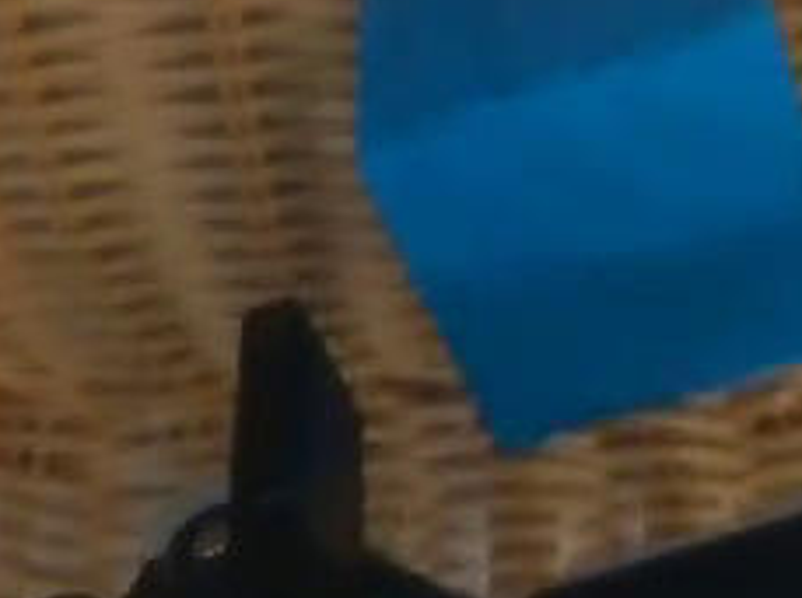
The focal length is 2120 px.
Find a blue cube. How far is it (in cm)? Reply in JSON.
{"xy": [586, 145], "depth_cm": 24.2}
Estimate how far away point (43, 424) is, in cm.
33.7
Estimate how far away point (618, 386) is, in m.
0.265
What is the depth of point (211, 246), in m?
0.314
